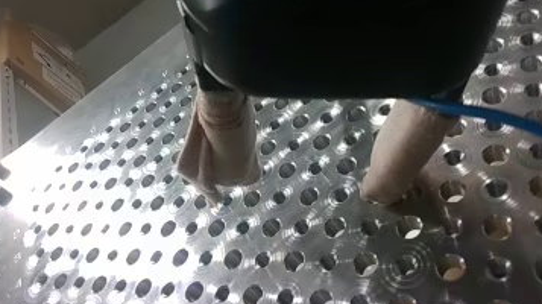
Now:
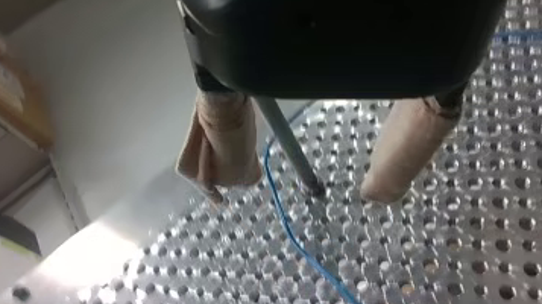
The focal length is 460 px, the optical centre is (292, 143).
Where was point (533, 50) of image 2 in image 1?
out of view
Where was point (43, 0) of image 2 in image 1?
[108, 14]
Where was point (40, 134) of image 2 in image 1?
hidden
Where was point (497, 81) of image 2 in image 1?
out of view
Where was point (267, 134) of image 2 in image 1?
out of view
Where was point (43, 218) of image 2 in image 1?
hidden
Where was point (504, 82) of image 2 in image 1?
out of view
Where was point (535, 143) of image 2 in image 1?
out of view
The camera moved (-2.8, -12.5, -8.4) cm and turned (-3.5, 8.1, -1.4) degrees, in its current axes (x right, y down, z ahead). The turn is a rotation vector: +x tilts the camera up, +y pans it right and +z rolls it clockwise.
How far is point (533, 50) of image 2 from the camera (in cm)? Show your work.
Match in image 1: out of view, so can't triangulate
Depth ≈ 35.1 cm
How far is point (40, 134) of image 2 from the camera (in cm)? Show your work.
Match in image 1: hidden, so can't triangulate
Depth ≈ 144.7 cm
